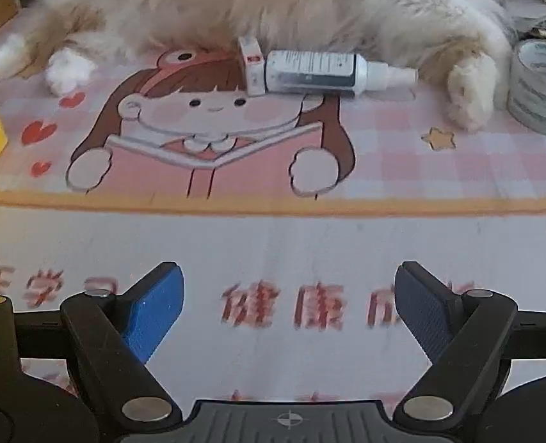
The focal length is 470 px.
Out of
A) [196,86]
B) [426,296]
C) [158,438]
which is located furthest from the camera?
[196,86]

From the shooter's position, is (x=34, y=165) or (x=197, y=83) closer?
(x=34, y=165)

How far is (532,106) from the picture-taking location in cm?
31.5

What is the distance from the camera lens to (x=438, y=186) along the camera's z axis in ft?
0.96

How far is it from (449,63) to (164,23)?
0.25 meters

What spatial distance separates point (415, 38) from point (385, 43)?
27 mm

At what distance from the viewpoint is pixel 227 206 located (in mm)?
294

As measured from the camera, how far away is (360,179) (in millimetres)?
302

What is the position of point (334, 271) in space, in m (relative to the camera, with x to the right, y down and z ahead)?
(0.033, 0.027, 0.257)

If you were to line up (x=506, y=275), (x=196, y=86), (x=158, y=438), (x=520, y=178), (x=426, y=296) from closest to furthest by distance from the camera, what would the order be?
(x=158, y=438)
(x=426, y=296)
(x=506, y=275)
(x=520, y=178)
(x=196, y=86)

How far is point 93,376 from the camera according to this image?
6.7 cm

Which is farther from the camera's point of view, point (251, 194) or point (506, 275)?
point (251, 194)

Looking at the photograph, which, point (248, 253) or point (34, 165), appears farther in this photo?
point (34, 165)

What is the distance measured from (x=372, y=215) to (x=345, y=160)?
0.171 feet

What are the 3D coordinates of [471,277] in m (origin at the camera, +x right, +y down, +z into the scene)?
(0.108, 0.033, 0.246)

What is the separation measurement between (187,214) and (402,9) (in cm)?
24.2

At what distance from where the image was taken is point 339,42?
38.2cm

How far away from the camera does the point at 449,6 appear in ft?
1.14

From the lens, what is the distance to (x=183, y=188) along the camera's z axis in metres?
0.30

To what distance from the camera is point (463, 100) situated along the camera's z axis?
1.043 ft

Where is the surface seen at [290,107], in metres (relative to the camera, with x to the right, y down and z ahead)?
(0.014, -0.087, 0.359)

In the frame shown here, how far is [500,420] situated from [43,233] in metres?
0.29

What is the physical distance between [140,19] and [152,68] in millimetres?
47
